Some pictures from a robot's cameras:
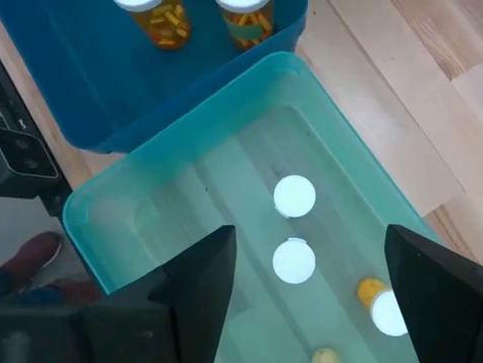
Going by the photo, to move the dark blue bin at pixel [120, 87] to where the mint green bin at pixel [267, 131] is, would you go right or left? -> right
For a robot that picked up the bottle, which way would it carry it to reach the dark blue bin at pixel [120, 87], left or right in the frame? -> left
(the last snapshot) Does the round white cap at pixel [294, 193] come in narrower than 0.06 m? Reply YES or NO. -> YES
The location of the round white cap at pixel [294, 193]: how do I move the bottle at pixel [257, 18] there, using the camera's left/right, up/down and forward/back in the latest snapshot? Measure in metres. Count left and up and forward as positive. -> [-0.025, -0.124, -0.032]
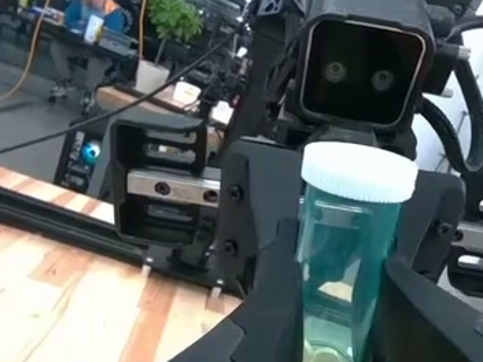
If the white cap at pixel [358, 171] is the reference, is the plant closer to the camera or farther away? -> farther
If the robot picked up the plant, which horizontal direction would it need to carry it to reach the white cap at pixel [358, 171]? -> right
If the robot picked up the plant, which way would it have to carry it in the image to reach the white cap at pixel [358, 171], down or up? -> down
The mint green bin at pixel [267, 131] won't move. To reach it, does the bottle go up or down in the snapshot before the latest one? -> down
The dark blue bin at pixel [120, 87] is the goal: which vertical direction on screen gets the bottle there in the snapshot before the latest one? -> down
